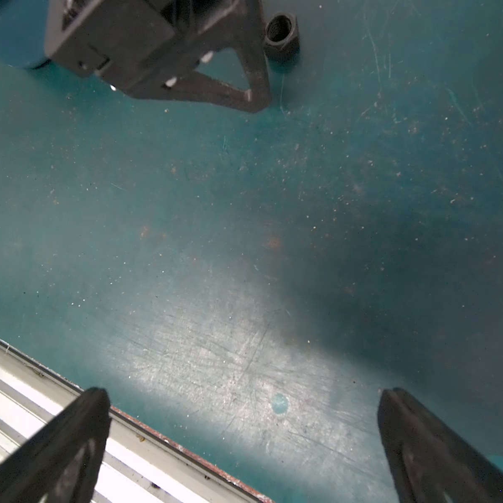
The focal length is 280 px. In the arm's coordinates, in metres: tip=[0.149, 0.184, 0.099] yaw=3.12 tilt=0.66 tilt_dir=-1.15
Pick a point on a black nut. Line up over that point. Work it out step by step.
Black nut: pixel (281, 37)
Spot straight below the gripper: (282, 348)
Error right in the picture ≈ 0.003 m
Error up in the picture ≈ 0.198 m
Picture right, in the arm's axes = (cos(yaw), sin(yaw)) = (cos(3.12), sin(3.12)) = (-1.000, 0.022)
Picture up, in the arm's axes = (-sin(yaw), cos(yaw)) = (-0.022, -1.000)
Move = error right × picture right + error up × picture up = 0.003 × (-1.000, 0.022) + 0.198 × (-0.022, -1.000) = (-0.007, -0.198) m
Goal = tip + move = (0.149, 0.184) + (-0.007, -0.198) = (0.142, -0.014) m
Distance to move = √((-0.007)² + (-0.198)²) = 0.198 m
Lined up before moving (within 0.02 m)? 0.198 ≥ 0.02, so no
